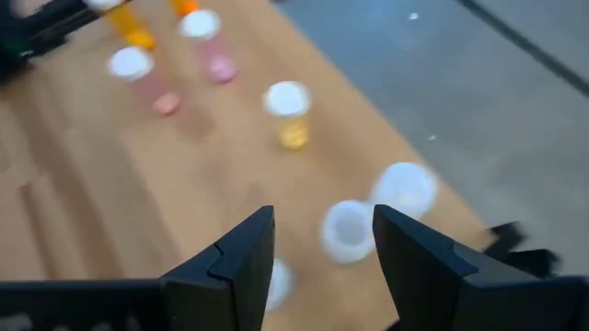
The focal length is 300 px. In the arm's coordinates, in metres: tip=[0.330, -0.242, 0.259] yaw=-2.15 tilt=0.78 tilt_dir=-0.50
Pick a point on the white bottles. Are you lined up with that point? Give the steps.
White bottles: at (348, 228)
Where the gripper would land, going straight down: (328, 244)
Gap right in the image ≈ 0.012 m
Gap up in the image ≈ 0.008 m
Image right, in the arm's axes = (cos(yaw), sin(yaw)) = (cos(-2.15), sin(-2.15)) = (-0.547, -0.837)
Image up, in the arm's axes = (-sin(yaw), cos(yaw)) = (0.837, -0.547)
Move = gap right × image right + gap up × image up = 0.012 × (-0.547, -0.837) + 0.008 × (0.837, -0.547) = (0.000, -0.014) m
Target = tip + move = (0.330, -0.242) + (0.000, -0.014) = (0.330, -0.256) m
Length of the move = √(0.000² + (-0.014)²) = 0.014 m
Lined up (within 0.02 m)? 0.014 < 0.02, so yes
